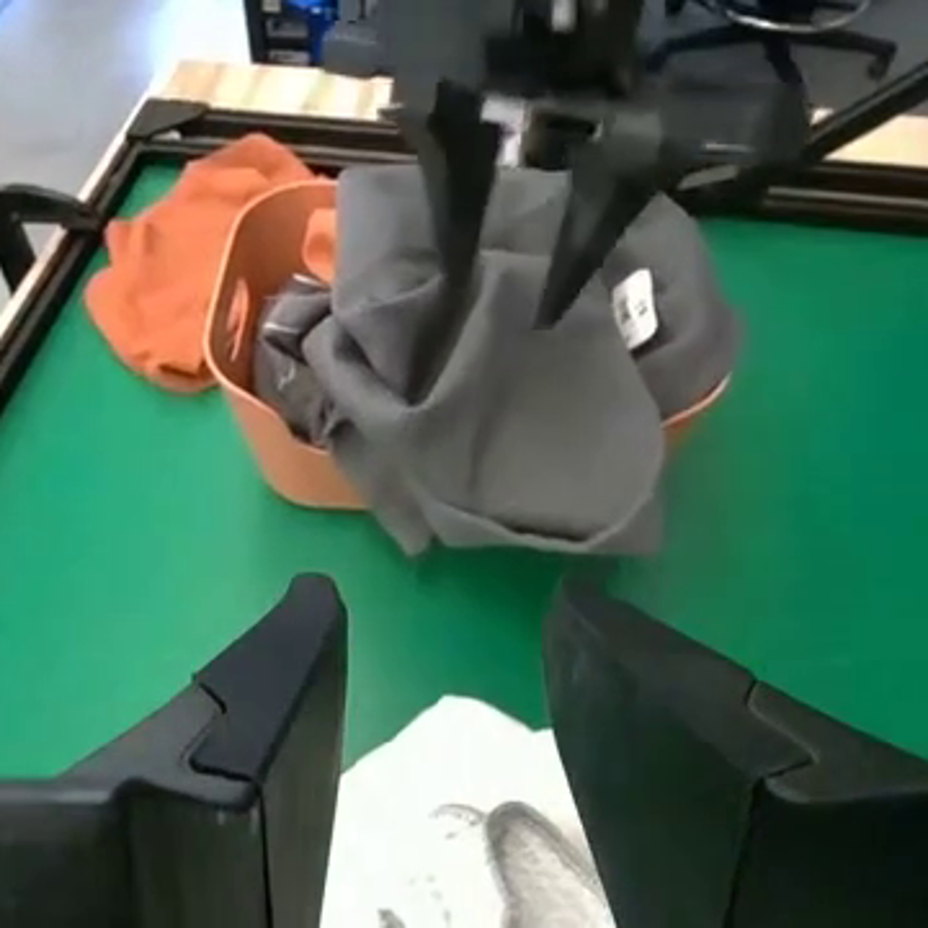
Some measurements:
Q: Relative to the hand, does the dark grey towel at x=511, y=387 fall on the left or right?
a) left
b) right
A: b
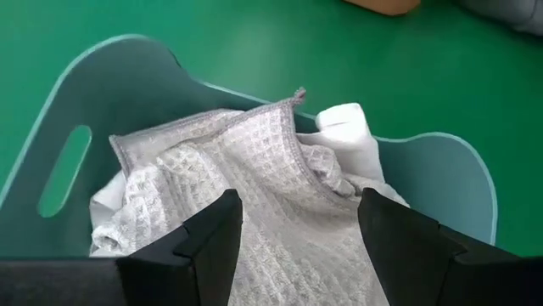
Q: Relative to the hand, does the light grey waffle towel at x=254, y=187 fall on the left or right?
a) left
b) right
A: a
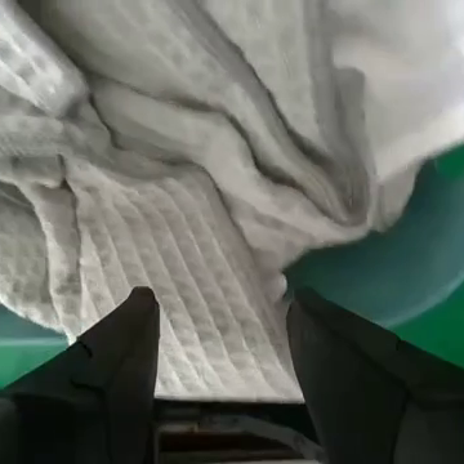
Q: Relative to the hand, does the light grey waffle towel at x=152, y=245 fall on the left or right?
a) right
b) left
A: b
